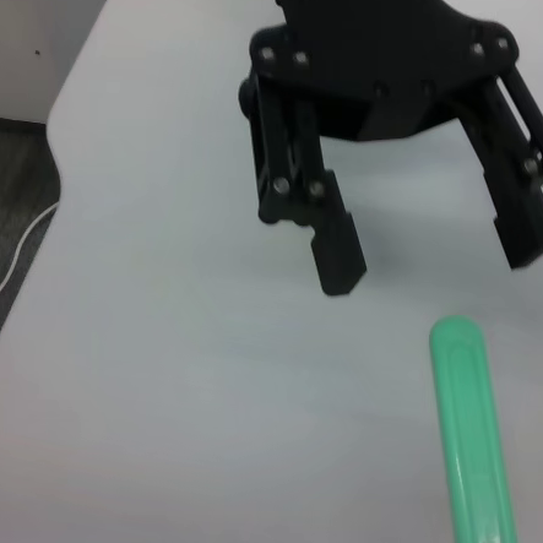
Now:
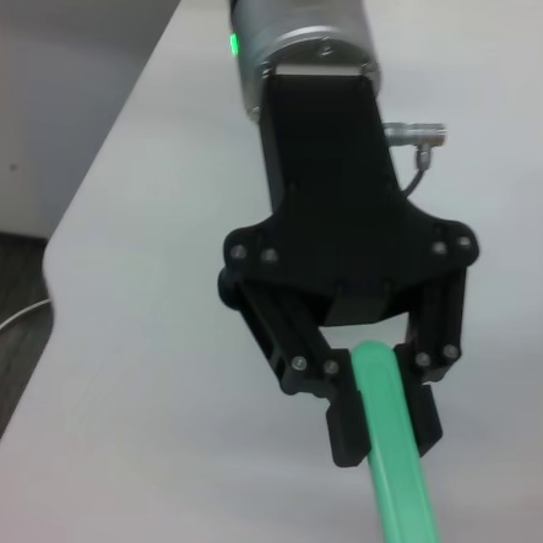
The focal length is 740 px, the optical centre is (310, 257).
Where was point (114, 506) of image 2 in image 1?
[132, 386]
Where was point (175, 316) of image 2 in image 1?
[193, 188]
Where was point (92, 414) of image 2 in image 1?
[106, 292]
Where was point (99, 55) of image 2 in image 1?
out of view
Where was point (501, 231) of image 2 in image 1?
out of view
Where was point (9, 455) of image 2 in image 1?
[19, 335]
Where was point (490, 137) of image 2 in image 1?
out of view
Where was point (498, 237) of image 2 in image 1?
out of view
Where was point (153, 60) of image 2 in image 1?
out of view
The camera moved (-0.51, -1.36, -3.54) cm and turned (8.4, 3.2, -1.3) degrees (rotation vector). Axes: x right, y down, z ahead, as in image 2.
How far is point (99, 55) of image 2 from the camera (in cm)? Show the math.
Match in image 1: out of view, so can't triangulate
Estimated depth ≈ 106.0 cm
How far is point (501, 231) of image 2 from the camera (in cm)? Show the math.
Match in image 1: out of view, so can't triangulate
Estimated depth ≈ 44.6 cm
